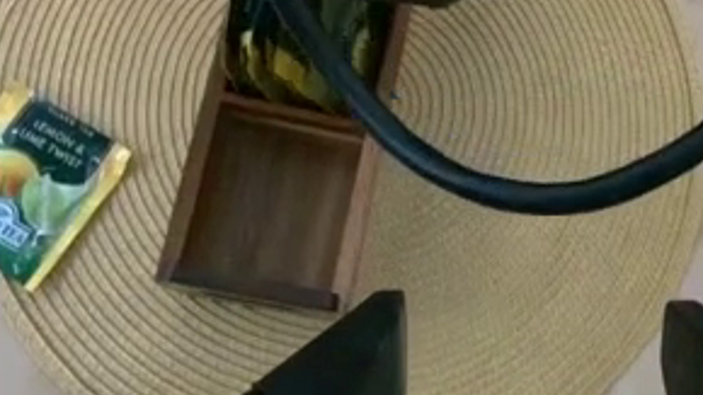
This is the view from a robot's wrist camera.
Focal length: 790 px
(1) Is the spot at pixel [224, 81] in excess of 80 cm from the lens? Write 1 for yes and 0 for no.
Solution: 0
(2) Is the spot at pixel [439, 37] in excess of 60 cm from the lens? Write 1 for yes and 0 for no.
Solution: 0
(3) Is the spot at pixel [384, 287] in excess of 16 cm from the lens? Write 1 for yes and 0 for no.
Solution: 1
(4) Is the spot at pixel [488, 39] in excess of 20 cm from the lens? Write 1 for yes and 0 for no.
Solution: 1
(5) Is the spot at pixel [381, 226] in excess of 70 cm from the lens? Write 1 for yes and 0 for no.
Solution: 0
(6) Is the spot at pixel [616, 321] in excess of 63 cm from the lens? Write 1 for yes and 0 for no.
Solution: 0
